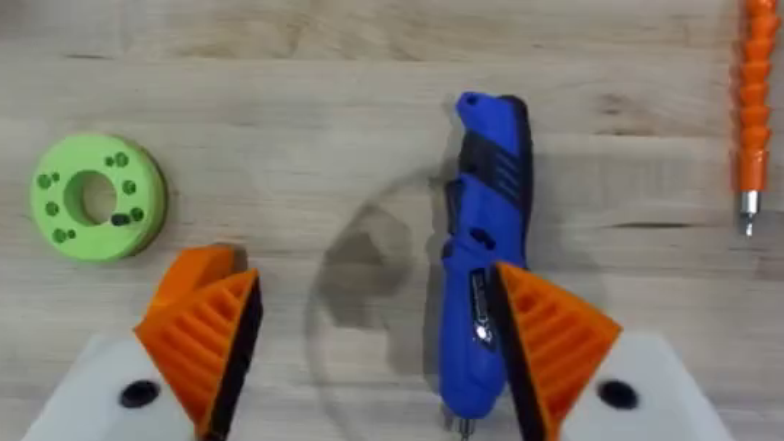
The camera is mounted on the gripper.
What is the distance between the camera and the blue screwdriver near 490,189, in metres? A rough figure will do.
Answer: It's about 0.33 metres away.
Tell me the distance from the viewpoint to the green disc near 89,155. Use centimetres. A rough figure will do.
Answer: I'd estimate 36 centimetres.
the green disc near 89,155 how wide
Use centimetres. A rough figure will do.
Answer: 9 centimetres or so.
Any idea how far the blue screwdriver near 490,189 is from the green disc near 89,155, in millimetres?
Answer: Close to 269 millimetres.
